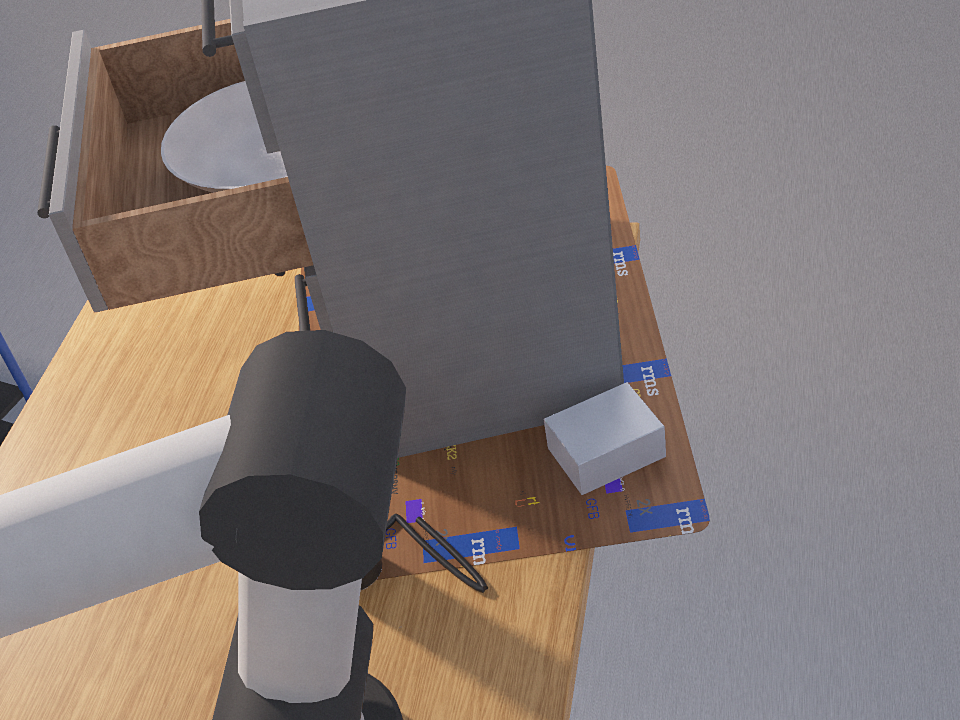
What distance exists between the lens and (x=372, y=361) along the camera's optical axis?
76.8 cm

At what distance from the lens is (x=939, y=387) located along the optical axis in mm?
2365

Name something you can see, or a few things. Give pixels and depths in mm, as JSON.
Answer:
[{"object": "box", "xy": [605, 438], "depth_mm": 1169}]

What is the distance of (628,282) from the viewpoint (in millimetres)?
1387

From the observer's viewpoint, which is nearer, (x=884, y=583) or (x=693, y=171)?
(x=884, y=583)

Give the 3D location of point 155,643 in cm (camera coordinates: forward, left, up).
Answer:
(112.6, 28.7, -25.1)

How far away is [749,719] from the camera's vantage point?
1934 millimetres

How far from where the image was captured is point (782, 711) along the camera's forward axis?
193.6 cm

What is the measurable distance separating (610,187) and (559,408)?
0.382m

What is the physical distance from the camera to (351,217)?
1047 millimetres

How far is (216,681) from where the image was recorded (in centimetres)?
108.8

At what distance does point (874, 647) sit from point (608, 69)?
71.40 inches

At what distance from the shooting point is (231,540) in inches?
28.69

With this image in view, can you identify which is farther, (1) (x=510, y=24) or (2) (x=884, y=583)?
(2) (x=884, y=583)

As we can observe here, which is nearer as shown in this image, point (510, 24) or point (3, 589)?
point (3, 589)

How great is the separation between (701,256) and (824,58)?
0.828 meters

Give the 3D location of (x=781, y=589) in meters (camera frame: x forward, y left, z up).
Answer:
(2.093, -0.496, -0.377)

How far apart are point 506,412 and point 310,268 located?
0.251 metres
